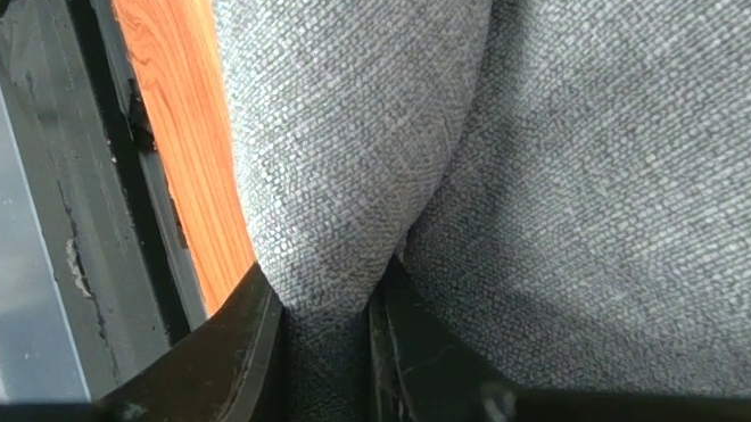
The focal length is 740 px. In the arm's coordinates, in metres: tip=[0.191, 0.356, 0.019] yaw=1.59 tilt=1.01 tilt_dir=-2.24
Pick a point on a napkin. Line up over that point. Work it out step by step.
Napkin: at (719, 118)
Going straight down, the gripper lands at: (365, 254)
Gap right in the picture ≈ 0.069 m
Gap up in the picture ≈ 0.042 m
Picture right, in the arm's axes = (cos(yaw), sin(yaw)) = (cos(1.59), sin(1.59)) = (-0.019, 1.000)
Picture up, in the arm's axes = (-sin(yaw), cos(yaw)) = (-1.000, -0.019)
Move = gap right × picture right + gap up × picture up = 0.069 × (-0.019, 1.000) + 0.042 × (-1.000, -0.019) = (-0.043, 0.068) m
Target = tip + move = (0.191, 0.356) + (-0.043, 0.068) = (0.148, 0.424) m
Length of the move = √((-0.043)² + 0.068²) = 0.080 m
Lined up before the move (within 0.02 m)? 0.080 ≥ 0.02, so no
